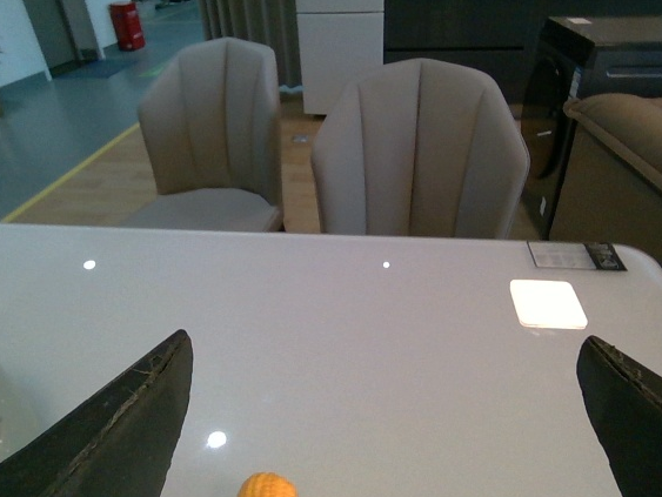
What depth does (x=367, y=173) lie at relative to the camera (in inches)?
42.44

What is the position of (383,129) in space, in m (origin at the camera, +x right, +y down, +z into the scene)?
(0.118, -0.264, 1.036)

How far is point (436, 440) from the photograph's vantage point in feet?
1.54

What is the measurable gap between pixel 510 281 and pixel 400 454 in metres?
0.34

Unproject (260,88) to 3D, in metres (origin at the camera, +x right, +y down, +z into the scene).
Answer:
(-0.191, -0.435, 1.276)

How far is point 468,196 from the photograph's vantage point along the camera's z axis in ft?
3.47

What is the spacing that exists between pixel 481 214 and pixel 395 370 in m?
0.61

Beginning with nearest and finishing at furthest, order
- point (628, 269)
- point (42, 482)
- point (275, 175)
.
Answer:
point (42, 482)
point (628, 269)
point (275, 175)

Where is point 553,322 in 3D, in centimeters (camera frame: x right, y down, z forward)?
(29.5, 9.8, 61.0)

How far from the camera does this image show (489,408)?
0.50 m

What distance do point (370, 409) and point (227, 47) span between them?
1.11 metres

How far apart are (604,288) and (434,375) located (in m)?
0.32

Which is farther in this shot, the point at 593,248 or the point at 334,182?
the point at 334,182

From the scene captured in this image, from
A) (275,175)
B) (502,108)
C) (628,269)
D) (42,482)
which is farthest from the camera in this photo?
(275,175)

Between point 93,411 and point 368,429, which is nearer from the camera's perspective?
point 93,411

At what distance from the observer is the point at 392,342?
592 mm

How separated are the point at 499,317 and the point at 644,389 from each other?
575mm

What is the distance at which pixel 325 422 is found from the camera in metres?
0.49

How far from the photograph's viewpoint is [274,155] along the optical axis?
138.4 cm

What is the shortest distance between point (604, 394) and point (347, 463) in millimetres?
404

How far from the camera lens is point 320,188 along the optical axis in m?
1.05

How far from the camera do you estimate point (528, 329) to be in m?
0.60

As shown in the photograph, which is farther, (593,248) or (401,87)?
(401,87)
